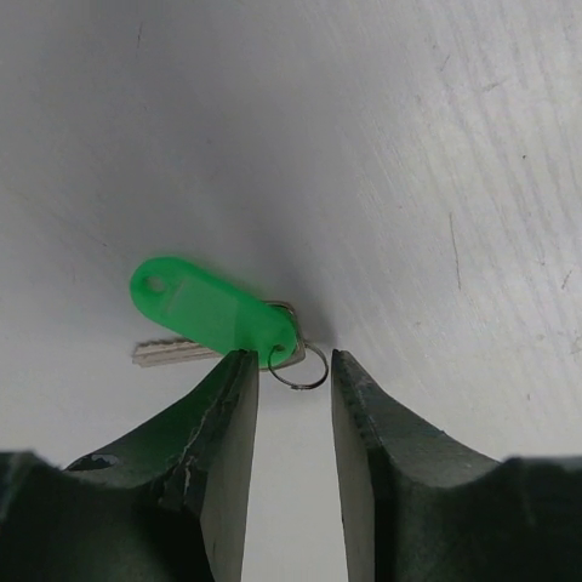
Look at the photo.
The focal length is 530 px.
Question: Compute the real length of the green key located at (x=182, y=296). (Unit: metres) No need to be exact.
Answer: 0.05 meters

